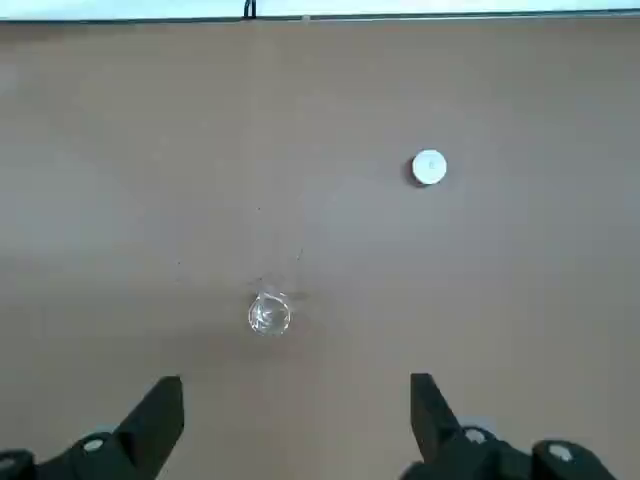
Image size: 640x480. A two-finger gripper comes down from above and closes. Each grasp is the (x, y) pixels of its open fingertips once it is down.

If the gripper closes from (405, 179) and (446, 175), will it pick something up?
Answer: Yes

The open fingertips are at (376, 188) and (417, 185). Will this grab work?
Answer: No

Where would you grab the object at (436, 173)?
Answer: [[413, 150], [438, 187]]

